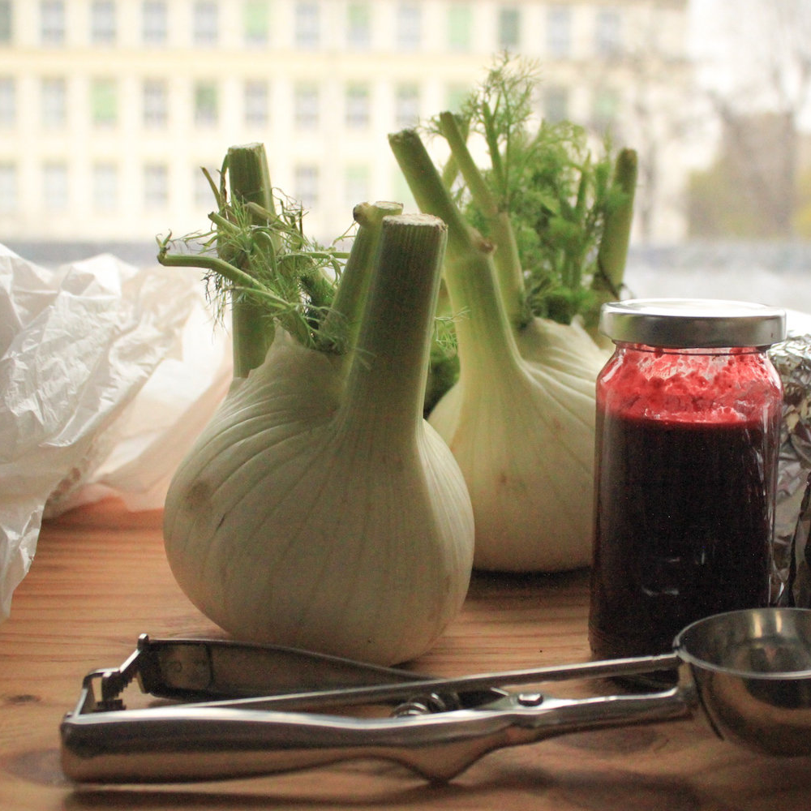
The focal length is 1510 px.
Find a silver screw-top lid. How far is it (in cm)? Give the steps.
Location: (692, 323)
Edge pixels: (600, 320), (785, 325)
Size in the image = sqrt((785 - 600)**2 + (325 - 320)**2) = 185 px
True size ~ 6.0 cm
Distance from the camera = focal length * true size / size in the image = 1510 * 6.0 / 185 = 49.0 cm
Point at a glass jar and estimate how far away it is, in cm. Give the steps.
Location: (682, 469)
Edge pixels: (658, 652), (704, 299)
Size in the image = sqrt((704 - 658)**2 + (652 - 299)**2) = 356 px
True size ~ 12.0 cm
Distance from the camera = focal length * true size / size in the image = 1510 * 12.0 / 356 = 50.9 cm
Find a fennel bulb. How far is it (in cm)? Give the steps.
Location: (514, 316)
Edge pixels: (507, 61), (536, 568)
Size in the image = sqrt((536 - 507)**2 + (568 - 61)**2) = 508 px
True size ~ 20.6 cm
Distance from the camera = focal length * true size / size in the image = 1510 * 20.6 / 508 = 61.2 cm
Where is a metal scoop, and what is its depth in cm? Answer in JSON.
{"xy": [456, 718], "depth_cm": 45.7}
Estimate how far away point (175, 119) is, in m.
0.883
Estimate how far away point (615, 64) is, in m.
0.862
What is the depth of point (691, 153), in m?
0.869
